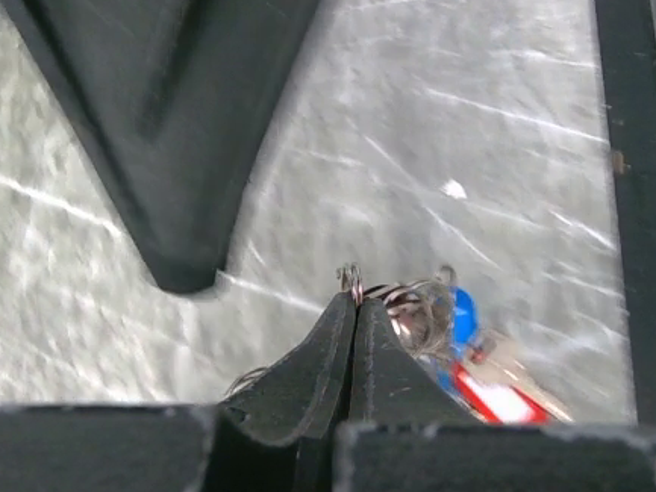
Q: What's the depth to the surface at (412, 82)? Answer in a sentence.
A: Relative to the camera, the surface at (412, 82) sits at a depth of 30.8 cm.
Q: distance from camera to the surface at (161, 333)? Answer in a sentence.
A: Judging by eye, the surface at (161, 333) is 30.8 cm from the camera.
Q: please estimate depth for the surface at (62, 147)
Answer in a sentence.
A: From the viewpoint of this photo, the surface at (62, 147) is 36.2 cm away.
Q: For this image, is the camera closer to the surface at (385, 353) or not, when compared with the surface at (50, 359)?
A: yes
